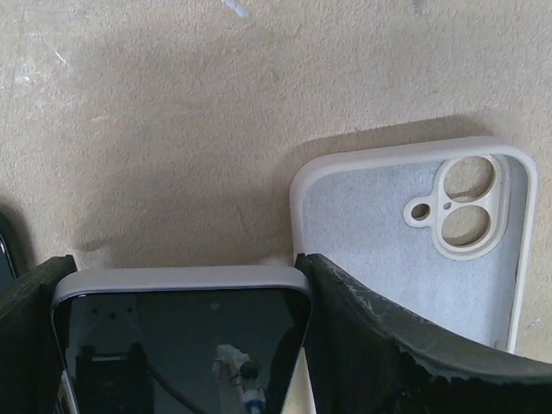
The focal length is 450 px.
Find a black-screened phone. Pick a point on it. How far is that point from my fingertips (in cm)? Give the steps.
Where the fingertips would meet: at (190, 264), depth ≈ 14.8 cm
Black-screened phone: at (183, 341), depth ≈ 12.0 cm
Ahead = object depth - fingertip depth = 12.0 - 14.8 = -2.8 cm
Right of the fingertips ≈ -0.1 cm
Down from the fingertips ≈ 1.6 cm
Straight-line distance = √(ahead² + right² + down²) = √((-2.8)² + (-0.1)² + 1.6²) = 3.2 cm
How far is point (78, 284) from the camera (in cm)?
11.6
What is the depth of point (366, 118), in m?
0.141
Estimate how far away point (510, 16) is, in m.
0.130
